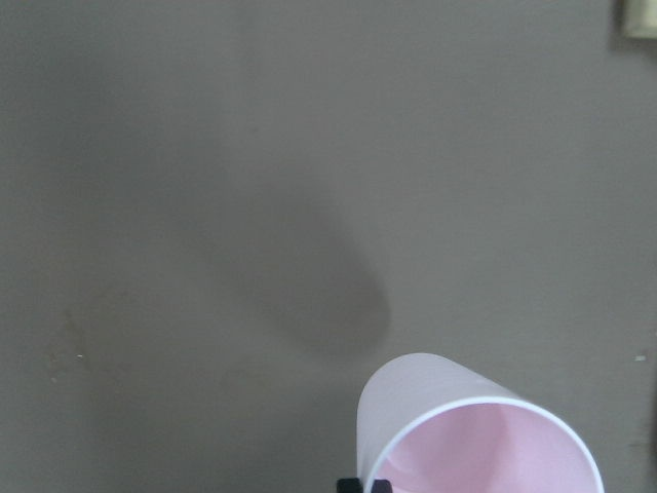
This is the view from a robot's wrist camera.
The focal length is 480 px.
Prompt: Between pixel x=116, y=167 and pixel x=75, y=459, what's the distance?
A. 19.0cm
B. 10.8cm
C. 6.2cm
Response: A

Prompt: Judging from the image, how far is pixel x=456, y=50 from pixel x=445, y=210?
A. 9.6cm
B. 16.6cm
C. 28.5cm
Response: A

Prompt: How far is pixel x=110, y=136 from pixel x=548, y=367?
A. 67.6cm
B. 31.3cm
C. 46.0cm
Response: B

